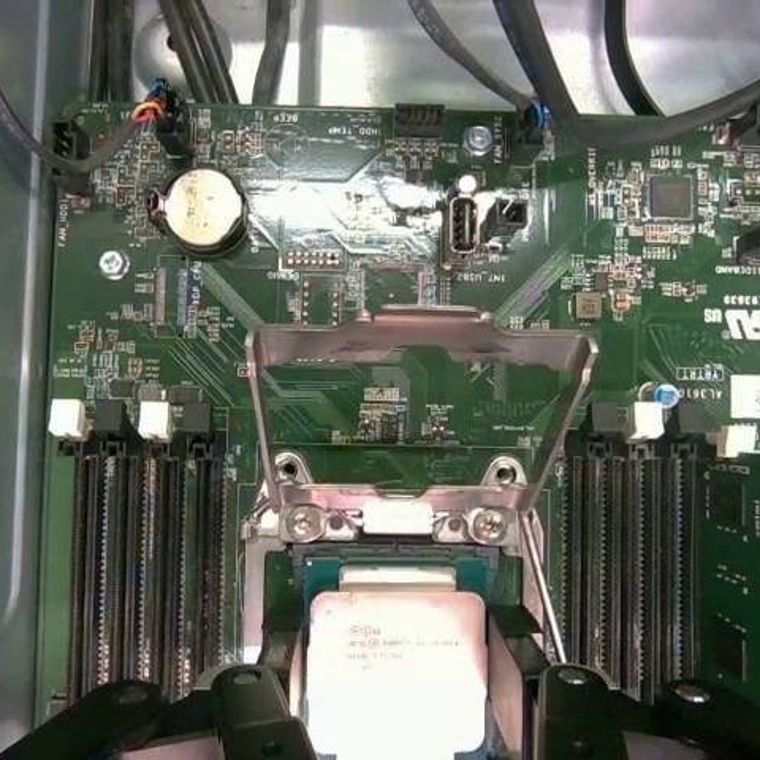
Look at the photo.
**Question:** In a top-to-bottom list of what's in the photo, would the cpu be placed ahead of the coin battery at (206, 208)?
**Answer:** No

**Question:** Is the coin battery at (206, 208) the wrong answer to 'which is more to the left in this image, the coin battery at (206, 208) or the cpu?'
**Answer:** No

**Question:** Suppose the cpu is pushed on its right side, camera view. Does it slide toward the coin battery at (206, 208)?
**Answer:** Yes

